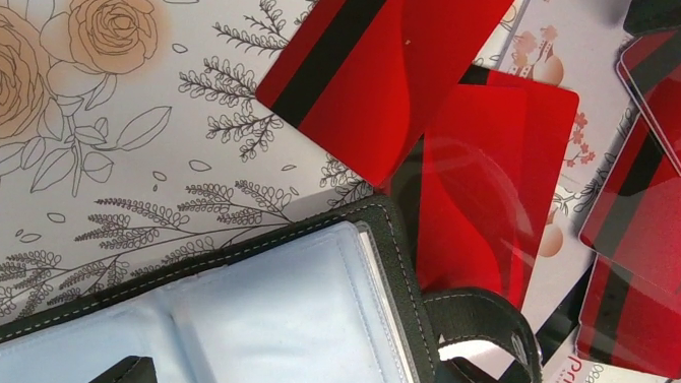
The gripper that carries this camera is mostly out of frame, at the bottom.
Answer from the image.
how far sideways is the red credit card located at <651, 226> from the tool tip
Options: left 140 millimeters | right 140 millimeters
right 140 millimeters
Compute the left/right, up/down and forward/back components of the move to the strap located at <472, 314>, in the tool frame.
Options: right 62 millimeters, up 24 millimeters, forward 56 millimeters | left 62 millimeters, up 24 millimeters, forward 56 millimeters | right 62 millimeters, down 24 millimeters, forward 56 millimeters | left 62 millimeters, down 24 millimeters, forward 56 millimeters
right 62 millimeters, down 24 millimeters, forward 56 millimeters
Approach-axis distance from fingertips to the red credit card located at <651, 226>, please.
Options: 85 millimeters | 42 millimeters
85 millimeters
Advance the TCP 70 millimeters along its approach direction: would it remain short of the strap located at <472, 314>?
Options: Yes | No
No
